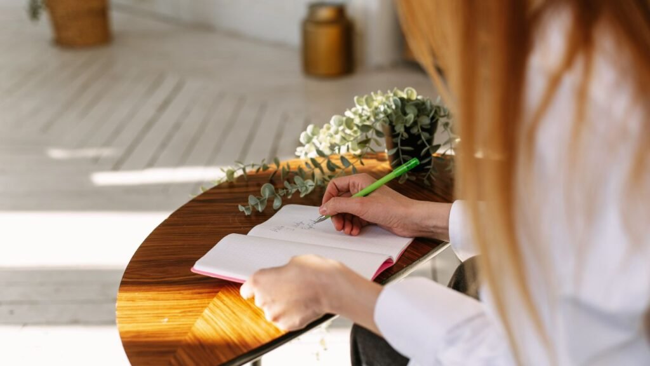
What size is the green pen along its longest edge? Roughly 0.15 m
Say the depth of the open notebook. Roughly 1.27 m
